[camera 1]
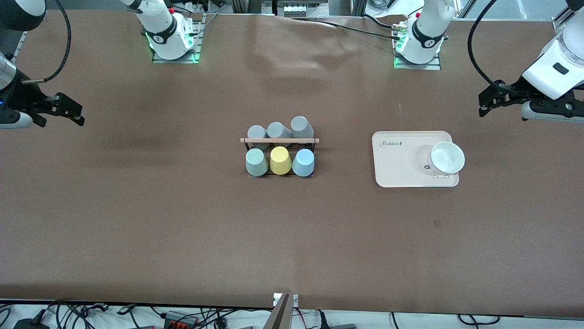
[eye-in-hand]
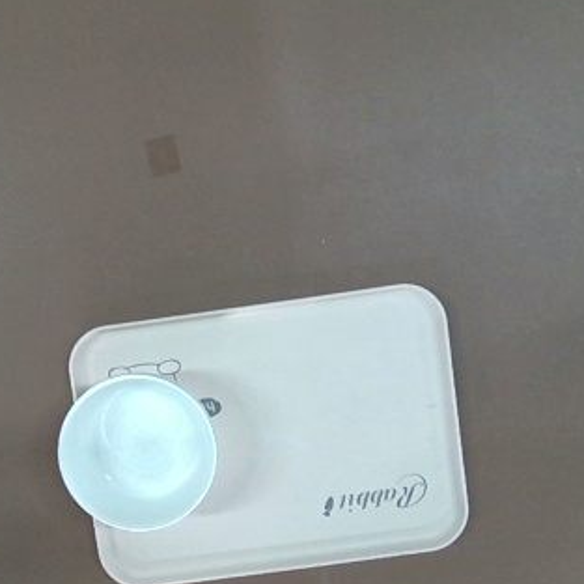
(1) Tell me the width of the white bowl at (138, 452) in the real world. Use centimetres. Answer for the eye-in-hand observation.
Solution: The real width of the white bowl at (138, 452) is roughly 11.7 cm.
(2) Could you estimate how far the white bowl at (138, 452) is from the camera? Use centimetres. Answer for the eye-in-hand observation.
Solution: The white bowl at (138, 452) has a depth from the camera of 58.0 cm.
